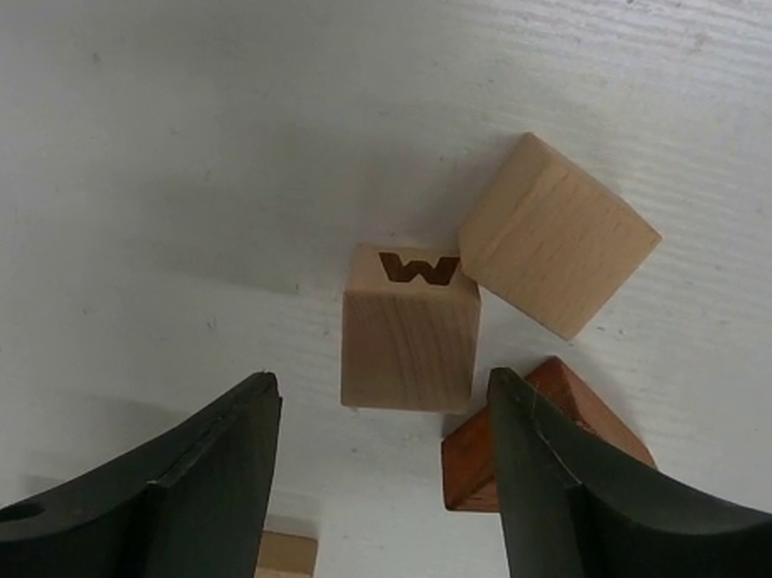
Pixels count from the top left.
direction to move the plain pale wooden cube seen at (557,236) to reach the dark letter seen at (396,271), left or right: left
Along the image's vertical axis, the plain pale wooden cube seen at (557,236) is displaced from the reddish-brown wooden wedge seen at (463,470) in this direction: up.
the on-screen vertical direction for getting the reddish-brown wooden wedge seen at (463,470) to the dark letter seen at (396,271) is up
